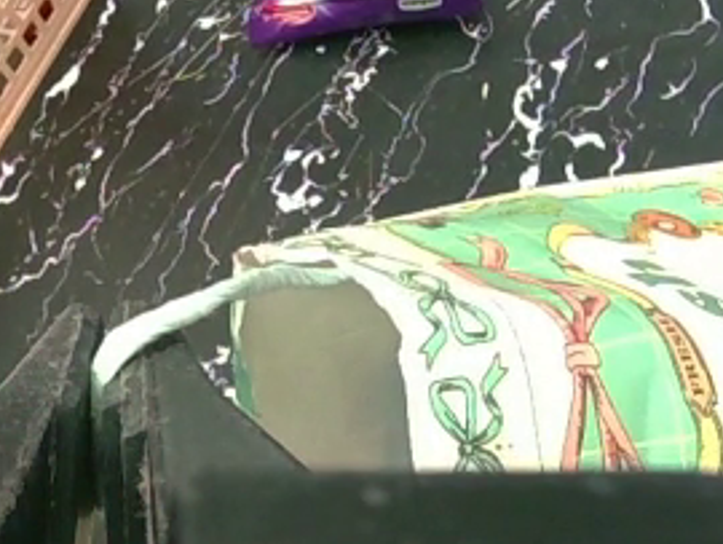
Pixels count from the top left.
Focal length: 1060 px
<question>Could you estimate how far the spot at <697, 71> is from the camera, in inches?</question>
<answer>~21.6 inches.</answer>
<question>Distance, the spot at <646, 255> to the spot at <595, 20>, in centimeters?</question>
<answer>~31.7 centimeters.</answer>
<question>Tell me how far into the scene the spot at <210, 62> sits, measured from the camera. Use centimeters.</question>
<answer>~62.9 centimeters.</answer>
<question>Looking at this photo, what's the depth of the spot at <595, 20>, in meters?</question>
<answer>~0.578 meters.</answer>
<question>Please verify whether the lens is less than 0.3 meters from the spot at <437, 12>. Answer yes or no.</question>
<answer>No.</answer>
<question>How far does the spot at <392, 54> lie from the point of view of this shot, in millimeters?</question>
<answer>~598 millimeters.</answer>
